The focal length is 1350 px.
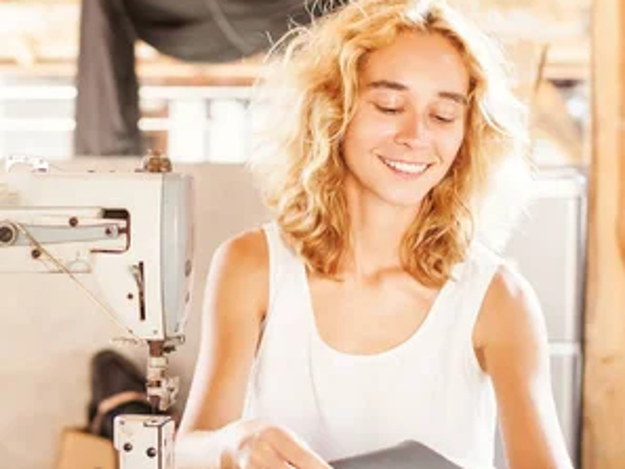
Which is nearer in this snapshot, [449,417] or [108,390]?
[449,417]

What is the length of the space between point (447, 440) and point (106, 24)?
184 cm

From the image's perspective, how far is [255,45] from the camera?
3565mm

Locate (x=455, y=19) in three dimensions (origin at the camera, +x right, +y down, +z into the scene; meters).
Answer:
(0.23, -0.34, 2.19)

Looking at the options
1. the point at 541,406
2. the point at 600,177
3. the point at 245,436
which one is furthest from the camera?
the point at 600,177

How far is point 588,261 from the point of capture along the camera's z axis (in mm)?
3390

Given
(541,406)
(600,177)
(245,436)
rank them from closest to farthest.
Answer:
1. (245,436)
2. (541,406)
3. (600,177)

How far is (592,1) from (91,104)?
1313 mm

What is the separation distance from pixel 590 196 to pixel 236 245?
55.0 inches

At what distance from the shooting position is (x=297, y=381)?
221cm

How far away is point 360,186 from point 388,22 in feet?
0.88

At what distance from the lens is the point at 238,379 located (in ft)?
7.19

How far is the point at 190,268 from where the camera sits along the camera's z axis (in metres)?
1.78

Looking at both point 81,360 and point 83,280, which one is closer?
point 83,280

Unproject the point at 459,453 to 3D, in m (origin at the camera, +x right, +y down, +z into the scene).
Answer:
(0.24, 0.36, 2.24)

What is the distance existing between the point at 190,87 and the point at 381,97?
155 centimetres

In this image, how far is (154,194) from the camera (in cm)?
169

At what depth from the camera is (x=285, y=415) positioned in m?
2.23

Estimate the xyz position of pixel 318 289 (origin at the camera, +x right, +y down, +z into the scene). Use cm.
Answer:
(1, 9, 225)

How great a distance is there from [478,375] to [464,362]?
0.14ft

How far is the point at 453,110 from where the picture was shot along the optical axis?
2.14m

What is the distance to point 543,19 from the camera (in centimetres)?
348
